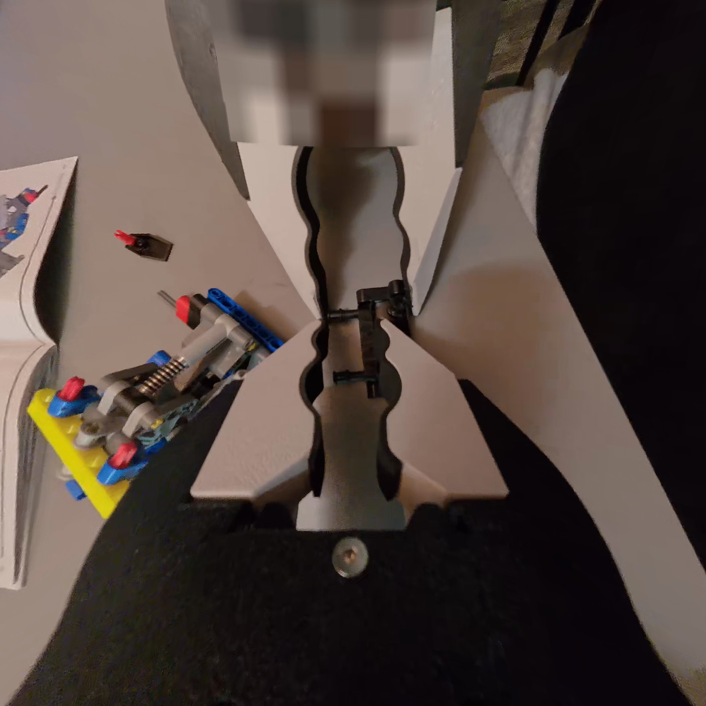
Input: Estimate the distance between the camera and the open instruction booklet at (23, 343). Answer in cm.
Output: 18 centimeters
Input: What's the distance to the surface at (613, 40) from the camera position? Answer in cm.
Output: 16 centimeters
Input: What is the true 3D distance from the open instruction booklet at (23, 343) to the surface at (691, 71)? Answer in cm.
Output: 38 centimeters
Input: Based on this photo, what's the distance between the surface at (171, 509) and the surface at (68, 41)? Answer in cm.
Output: 35 centimeters
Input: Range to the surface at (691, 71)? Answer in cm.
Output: 13 centimeters
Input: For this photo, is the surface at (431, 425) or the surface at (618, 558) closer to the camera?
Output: the surface at (431, 425)
